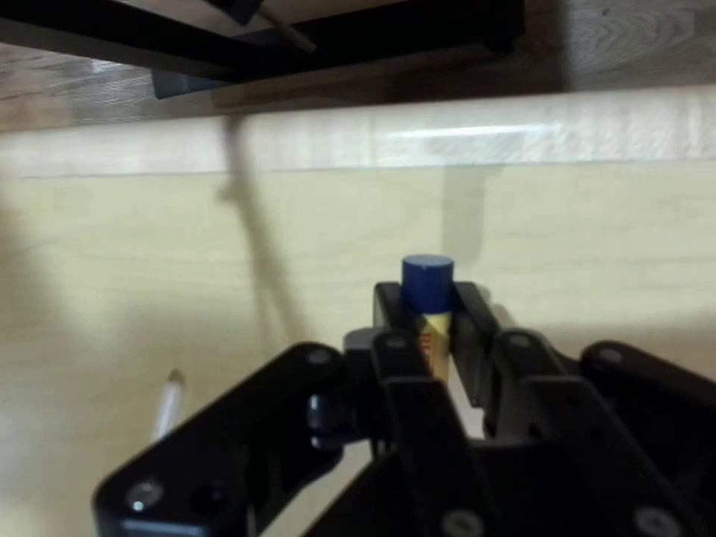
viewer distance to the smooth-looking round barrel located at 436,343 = 161 millimetres
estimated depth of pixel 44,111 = 1253 millimetres
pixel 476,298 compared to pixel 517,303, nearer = pixel 476,298
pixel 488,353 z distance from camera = 132 millimetres
